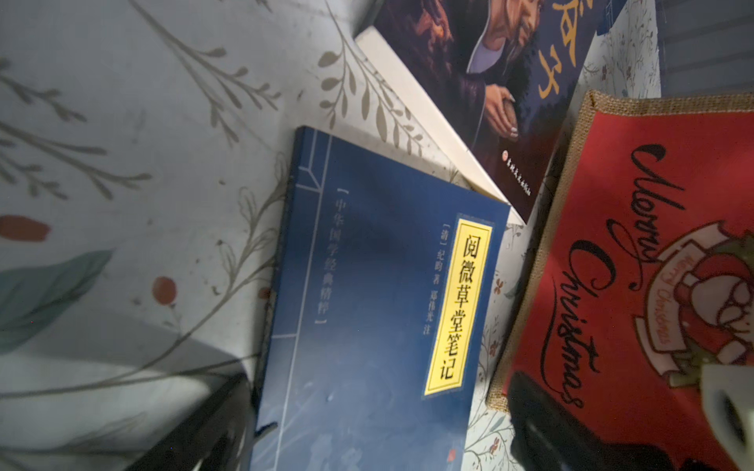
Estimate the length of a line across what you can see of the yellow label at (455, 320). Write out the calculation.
Actual size ≈ 8.6 cm
Edge pixels: (442, 390), (475, 222)
Apparent size = √((475 - 442)² + (390 - 222)²) = 171 px
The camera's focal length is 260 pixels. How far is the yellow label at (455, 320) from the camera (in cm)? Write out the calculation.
Depth = focal length × actual size / apparent size = 260 × 8.6 / 171 = 13.1 cm
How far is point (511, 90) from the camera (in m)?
0.142
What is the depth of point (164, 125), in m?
0.072
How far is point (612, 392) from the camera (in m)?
0.170
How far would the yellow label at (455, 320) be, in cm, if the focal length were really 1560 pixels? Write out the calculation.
Depth = focal length × actual size / apparent size = 1560 × 8.6 / 171 = 78.5 cm
